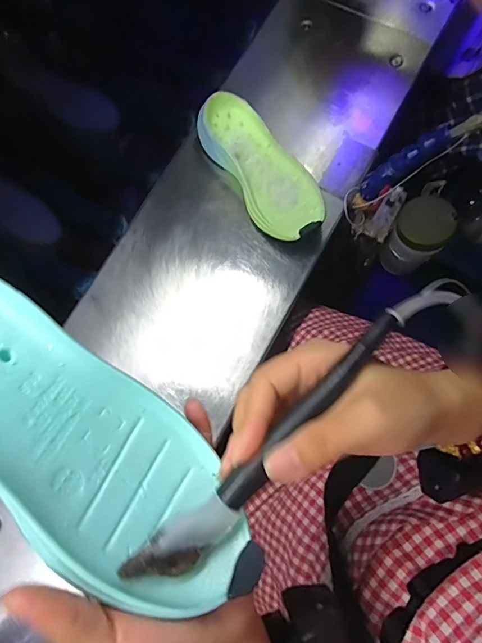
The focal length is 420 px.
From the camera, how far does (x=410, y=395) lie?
0.205 metres

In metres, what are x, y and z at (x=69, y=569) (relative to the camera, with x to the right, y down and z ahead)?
(-0.071, 0.103, 0.175)

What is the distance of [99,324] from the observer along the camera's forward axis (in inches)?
20.64

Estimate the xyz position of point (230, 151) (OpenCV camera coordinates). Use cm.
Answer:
(-1.4, -21.2, 52.7)

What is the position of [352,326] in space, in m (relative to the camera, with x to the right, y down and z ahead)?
(0.152, 0.007, 0.577)

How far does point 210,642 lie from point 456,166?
113.0cm

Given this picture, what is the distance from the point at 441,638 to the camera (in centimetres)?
25.9

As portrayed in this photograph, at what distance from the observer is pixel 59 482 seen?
193mm

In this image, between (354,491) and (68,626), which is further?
(354,491)

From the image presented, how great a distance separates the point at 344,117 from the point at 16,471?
587mm

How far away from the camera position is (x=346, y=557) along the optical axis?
346 mm

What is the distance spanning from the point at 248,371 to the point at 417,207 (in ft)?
1.061

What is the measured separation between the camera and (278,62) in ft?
2.032

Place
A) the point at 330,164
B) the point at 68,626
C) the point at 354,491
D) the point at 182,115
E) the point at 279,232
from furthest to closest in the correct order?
the point at 182,115 → the point at 330,164 → the point at 279,232 → the point at 354,491 → the point at 68,626

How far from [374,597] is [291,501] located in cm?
12.2

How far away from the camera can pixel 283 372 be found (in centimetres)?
20.9

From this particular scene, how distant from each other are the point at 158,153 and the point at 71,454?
0.544m

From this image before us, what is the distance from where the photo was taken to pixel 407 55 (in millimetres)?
624

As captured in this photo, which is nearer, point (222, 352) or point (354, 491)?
point (354, 491)

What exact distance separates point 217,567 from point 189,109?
24.98 inches

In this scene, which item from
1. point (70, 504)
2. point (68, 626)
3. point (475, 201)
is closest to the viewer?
point (68, 626)

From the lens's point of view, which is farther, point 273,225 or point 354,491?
point 273,225

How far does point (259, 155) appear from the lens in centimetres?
55.5
